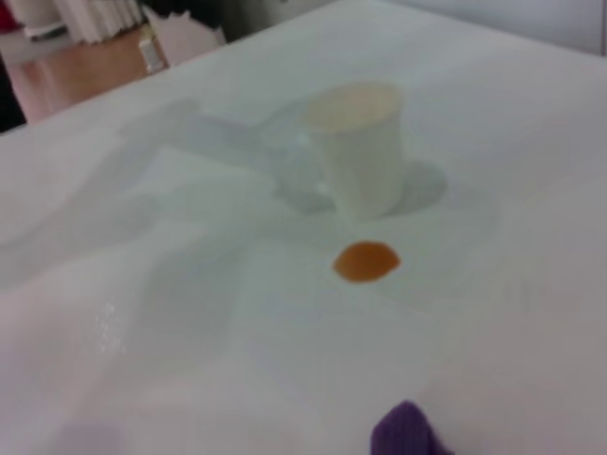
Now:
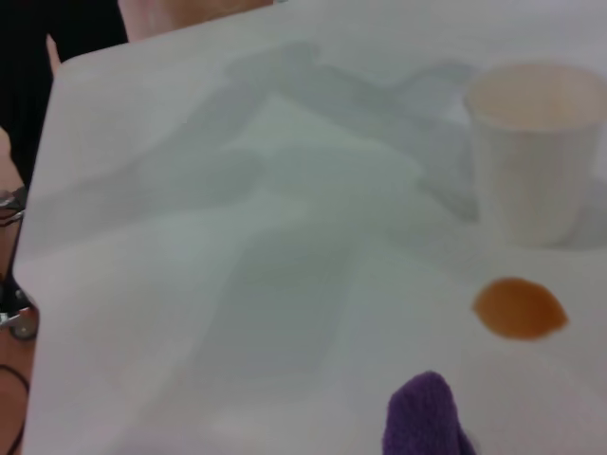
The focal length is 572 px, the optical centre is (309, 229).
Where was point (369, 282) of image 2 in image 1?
[253, 269]
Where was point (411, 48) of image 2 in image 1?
[272, 91]
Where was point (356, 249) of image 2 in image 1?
[241, 249]
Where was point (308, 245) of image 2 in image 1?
[202, 254]
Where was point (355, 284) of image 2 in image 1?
[242, 274]
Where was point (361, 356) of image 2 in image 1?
[251, 323]
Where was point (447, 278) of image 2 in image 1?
[312, 253]
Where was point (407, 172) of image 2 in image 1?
[277, 184]
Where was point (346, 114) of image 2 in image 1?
[224, 150]
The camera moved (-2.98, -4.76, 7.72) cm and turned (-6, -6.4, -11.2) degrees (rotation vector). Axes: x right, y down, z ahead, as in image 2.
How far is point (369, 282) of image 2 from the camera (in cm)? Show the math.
In image 1: (253, 269)
Lens distortion: small
Without the rotation = (253, 269) rotated by (6, 6.4, 11.2) degrees = (316, 204)
Shift in y = 204 − 282 = -78 px
Pixels from centre = 204 − 229 = -25 px
Depth = (focal length × move down − pixels from centre × move ahead) ÷ shift = (572 × (-4.76) − (-25) × 7.72) ÷ (-78) = (-2722.72 − (-193)) ÷ (-78) = -2529.72 ÷ (-78) = 32.4 cm
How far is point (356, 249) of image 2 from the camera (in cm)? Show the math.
In image 1: (241, 249)
Lens distortion: small
Without the rotation = (241, 249) rotated by (6, 6.4, 11.2) degrees = (308, 182)
Shift in y = 182 − 249 = -67 px
Pixels from centre = 182 − 229 = -47 px
Depth = (focal length × move down − pixels from centre × move ahead) ÷ shift = (572 × (-4.76) − (-47) × 7.72) ÷ (-67) = (-2722.72 − (-362.84)) ÷ (-67) = -2359.88 ÷ (-67) = 35.2 cm
